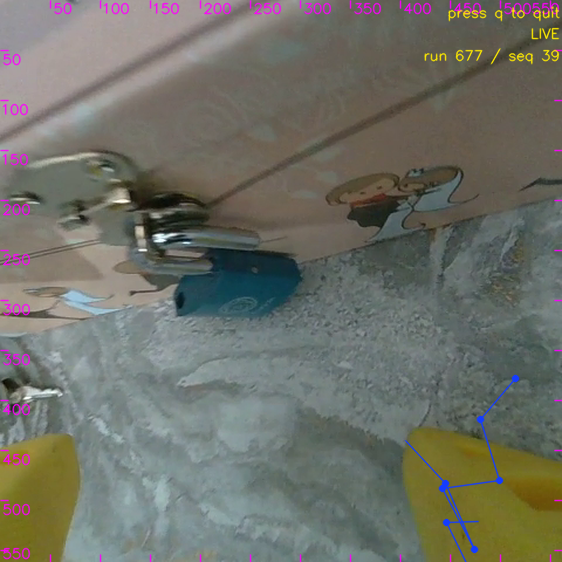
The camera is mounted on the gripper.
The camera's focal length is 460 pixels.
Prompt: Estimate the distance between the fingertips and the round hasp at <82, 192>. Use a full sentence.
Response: Distance from the claw tips to the round hasp at <82, 192> is estimated at 59mm.

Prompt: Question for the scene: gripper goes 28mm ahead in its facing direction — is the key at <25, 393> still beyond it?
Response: Yes.

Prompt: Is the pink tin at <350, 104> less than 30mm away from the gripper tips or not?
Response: No.

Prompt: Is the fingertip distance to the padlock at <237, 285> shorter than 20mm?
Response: No.

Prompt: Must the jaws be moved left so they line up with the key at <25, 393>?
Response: Yes.

